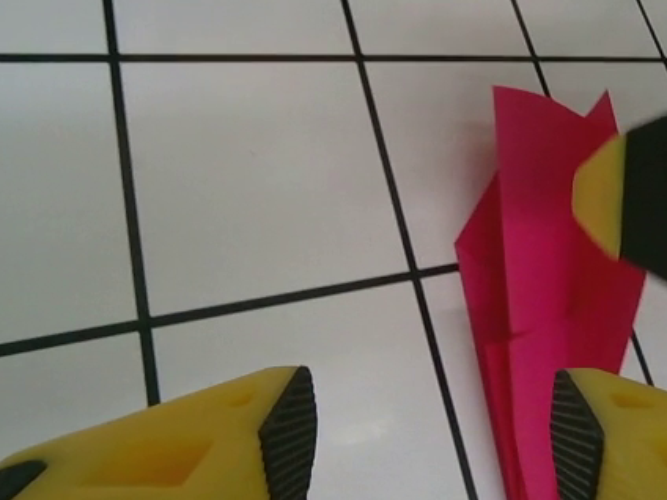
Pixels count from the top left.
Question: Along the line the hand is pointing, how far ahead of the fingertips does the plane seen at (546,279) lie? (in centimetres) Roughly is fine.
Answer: 14 centimetres in the pointing direction.

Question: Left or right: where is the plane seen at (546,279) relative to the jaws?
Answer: My answer: right.

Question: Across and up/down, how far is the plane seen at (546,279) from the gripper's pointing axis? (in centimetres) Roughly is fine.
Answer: Go 5 centimetres right and 8 centimetres down.

